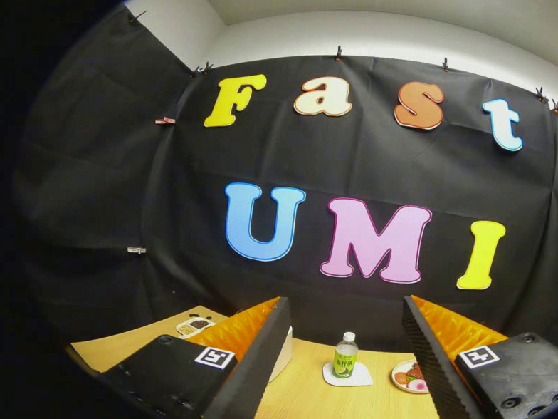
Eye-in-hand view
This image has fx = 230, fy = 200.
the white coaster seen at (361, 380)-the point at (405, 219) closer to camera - the white coaster seen at (361, 380)
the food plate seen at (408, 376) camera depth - 436 mm
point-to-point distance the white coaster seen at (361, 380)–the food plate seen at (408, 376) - 144 mm
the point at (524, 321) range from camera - 413 mm
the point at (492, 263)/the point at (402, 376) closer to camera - the point at (402, 376)
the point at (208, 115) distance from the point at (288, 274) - 879 mm
